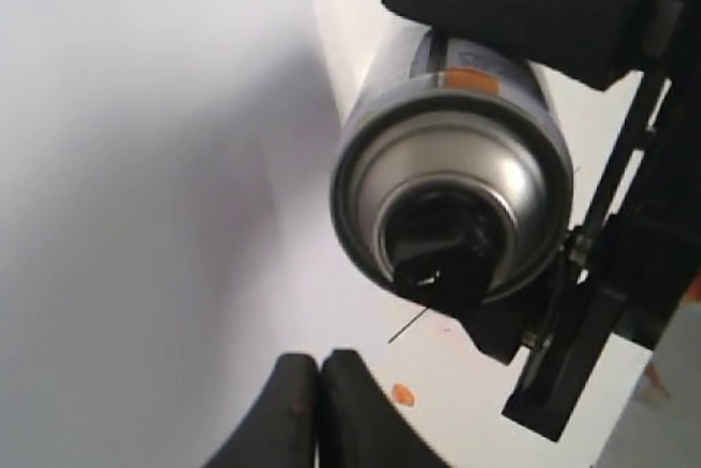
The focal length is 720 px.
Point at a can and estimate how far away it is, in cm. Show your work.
Location: (450, 118)
Edges: (342, 137), (569, 210)
Apparent size = sqrt((569 - 342)^2 + (210 - 137)^2) = 238 px
Physical size ≈ 5.6 cm
Distance = focal length * physical size / apparent size = 720 * 5.6 / 238 = 16.9 cm
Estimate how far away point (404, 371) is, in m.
0.330
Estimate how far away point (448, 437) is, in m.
0.363
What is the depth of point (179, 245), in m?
0.238
